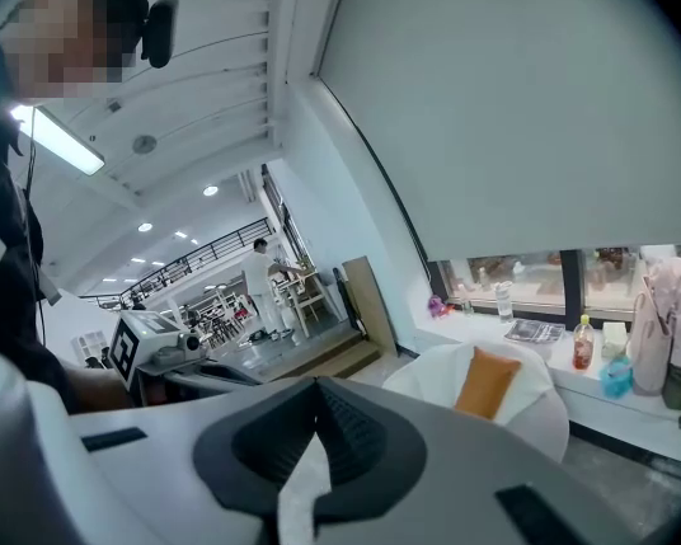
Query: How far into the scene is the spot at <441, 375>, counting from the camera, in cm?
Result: 84.8
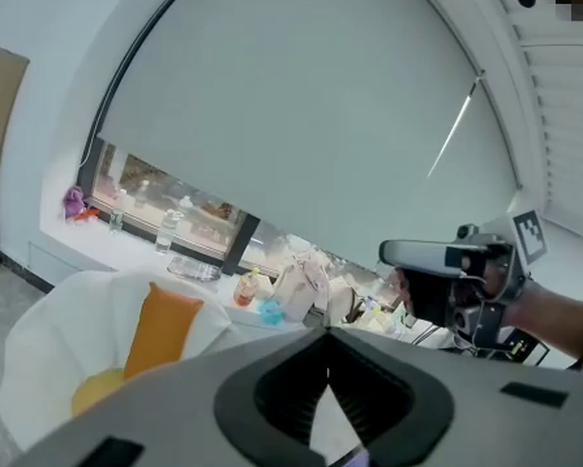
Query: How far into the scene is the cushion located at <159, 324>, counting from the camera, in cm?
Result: 58.0
